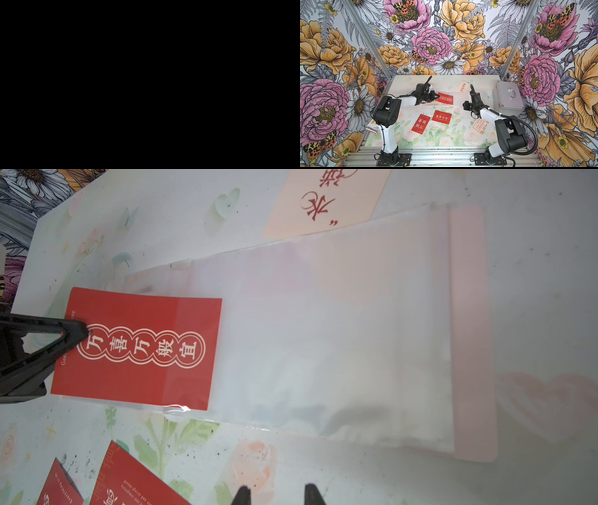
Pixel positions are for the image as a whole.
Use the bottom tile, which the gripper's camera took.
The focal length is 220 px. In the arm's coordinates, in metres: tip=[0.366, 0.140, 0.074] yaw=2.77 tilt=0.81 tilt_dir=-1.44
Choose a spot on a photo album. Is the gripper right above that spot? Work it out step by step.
Photo album: pixel (470, 332)
Going straight down, the gripper lands at: (319, 467)
Offset right in the image ~ 0.091 m
Offset up in the image ~ 0.076 m
Image right, in the arm's axes = (cos(yaw), sin(yaw)) = (cos(2.77), sin(2.77)) = (-0.932, 0.363)
Image up, in the arm's axes = (-sin(yaw), cos(yaw)) = (-0.363, -0.932)
Move = offset right * image right + offset up * image up = 0.091 * (-0.932, 0.363) + 0.076 * (-0.363, -0.932) = (-0.112, -0.038) m
Target = tip + move = (0.366, 0.140) + (-0.112, -0.038) = (0.254, 0.102) m
Distance to move = sqrt((-0.112)**2 + (-0.038)**2) = 0.118 m
Lined up (within 0.02 m)? 0.118 >= 0.02, so no
